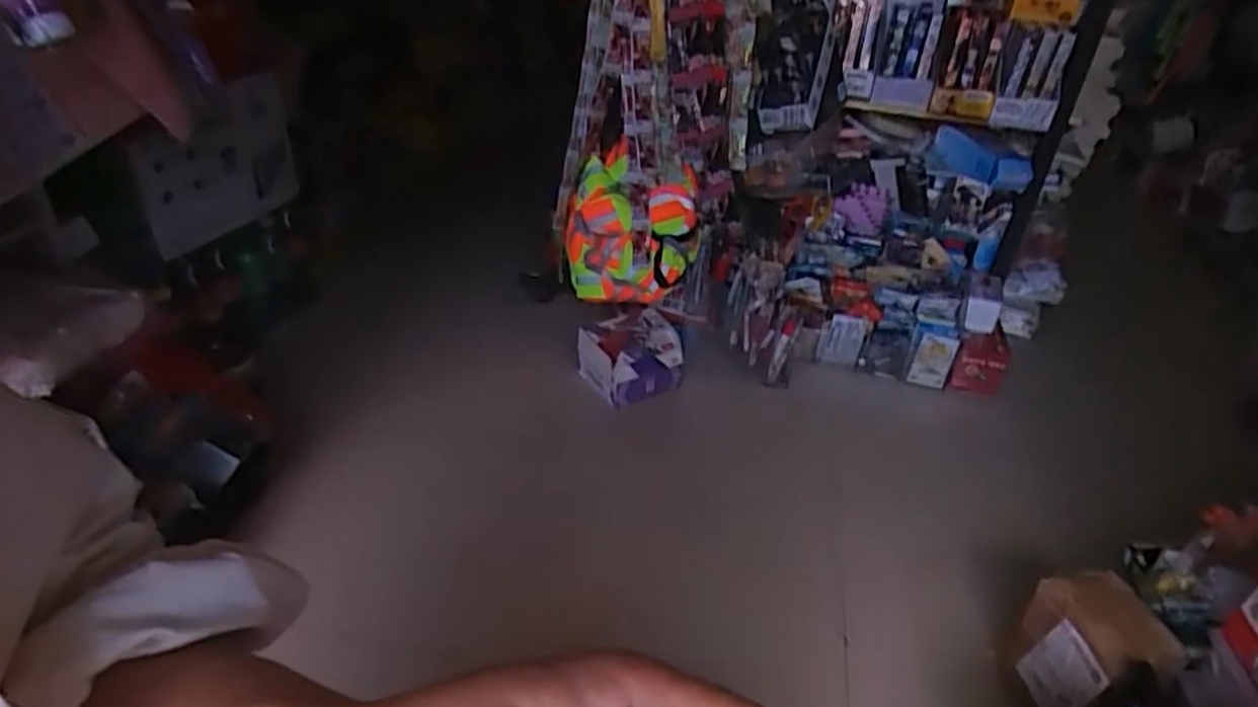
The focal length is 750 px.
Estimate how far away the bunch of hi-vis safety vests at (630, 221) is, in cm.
125.8
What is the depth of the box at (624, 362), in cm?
132.6
